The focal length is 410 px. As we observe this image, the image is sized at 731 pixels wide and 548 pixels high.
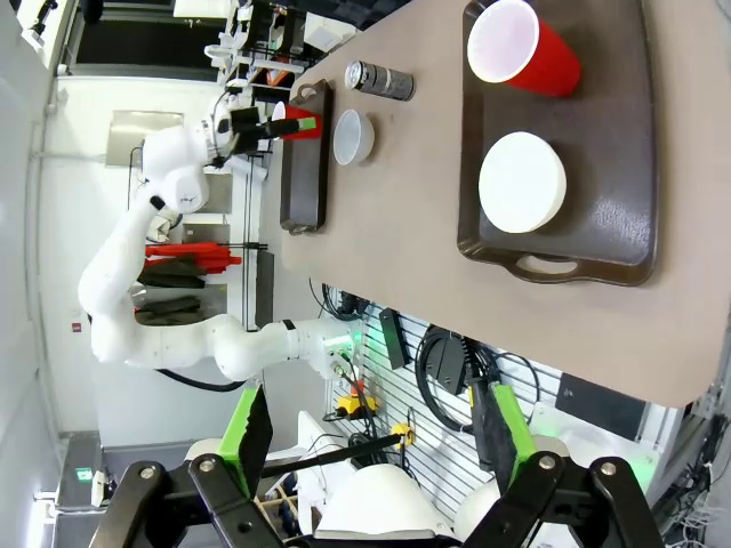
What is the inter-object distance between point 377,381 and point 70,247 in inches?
148.16

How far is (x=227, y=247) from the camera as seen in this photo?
3964 millimetres

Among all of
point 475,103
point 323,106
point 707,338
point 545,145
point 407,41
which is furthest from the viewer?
point 323,106

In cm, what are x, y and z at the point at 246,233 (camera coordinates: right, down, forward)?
(-125.9, -50.0, 403.6)

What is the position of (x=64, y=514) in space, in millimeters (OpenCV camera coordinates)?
(-2502, 1888, 2324)

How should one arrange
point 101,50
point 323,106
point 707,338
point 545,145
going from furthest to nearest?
point 101,50 > point 323,106 > point 545,145 > point 707,338

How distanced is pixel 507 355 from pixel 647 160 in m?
0.44

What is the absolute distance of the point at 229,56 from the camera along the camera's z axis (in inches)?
105.74

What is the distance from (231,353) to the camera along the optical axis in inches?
38.97

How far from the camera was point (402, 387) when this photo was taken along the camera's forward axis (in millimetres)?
985

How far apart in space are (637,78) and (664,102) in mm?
41

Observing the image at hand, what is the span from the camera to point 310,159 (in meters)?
1.04

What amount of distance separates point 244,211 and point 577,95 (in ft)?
12.87

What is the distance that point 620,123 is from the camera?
36.2 cm

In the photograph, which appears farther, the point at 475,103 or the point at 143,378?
the point at 143,378

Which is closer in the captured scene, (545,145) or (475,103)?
(545,145)

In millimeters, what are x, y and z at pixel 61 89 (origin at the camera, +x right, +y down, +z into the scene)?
(-3084, -1926, 2971)

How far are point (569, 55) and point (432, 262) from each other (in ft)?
1.24

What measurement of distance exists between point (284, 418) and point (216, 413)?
95.9 centimetres

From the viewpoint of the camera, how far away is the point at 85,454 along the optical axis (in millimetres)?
3325

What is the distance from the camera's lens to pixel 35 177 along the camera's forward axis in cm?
291.7

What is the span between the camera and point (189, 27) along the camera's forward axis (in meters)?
3.48
